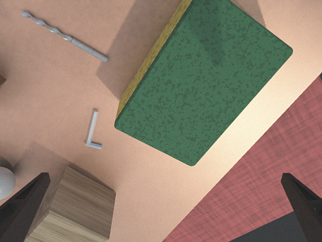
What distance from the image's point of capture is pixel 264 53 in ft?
0.509

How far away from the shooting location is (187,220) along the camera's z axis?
11.07 inches

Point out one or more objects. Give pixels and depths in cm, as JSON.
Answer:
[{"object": "block", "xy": [73, 211], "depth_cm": 20.8}, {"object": "sponge", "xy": [198, 78], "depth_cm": 16.1}, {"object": "hex key", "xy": [91, 132], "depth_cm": 21.8}]

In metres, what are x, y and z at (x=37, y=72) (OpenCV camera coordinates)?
(-0.088, -0.035, 0.196)

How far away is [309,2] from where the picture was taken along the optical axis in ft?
0.585

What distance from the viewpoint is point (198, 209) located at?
0.274 m

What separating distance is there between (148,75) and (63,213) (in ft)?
0.395

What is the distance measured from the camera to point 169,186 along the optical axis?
0.835 feet

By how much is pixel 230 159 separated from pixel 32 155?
0.555 ft

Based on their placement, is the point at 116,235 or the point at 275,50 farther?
the point at 116,235

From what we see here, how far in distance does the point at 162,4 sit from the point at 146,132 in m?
0.082

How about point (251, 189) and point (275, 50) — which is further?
point (251, 189)

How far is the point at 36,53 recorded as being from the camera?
0.621 ft

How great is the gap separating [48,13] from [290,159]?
22.4 centimetres

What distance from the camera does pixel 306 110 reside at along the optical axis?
0.221 meters

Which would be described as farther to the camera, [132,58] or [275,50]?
[132,58]

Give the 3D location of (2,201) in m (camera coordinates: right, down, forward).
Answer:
(-0.148, 0.075, 0.257)

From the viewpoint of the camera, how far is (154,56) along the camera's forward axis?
6.45 inches
